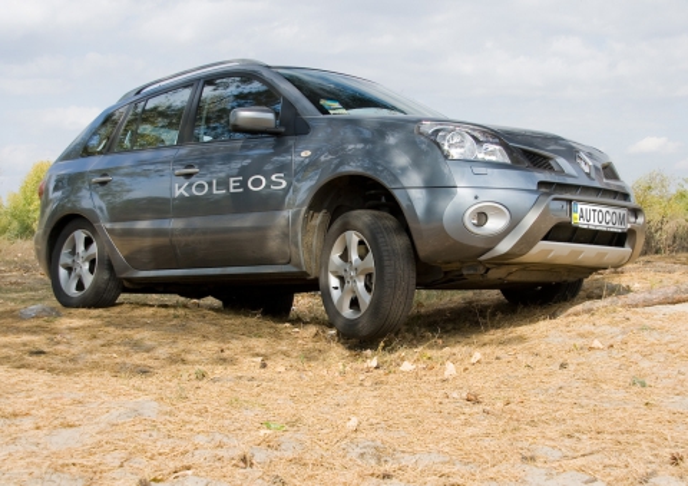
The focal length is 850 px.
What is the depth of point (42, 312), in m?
6.480
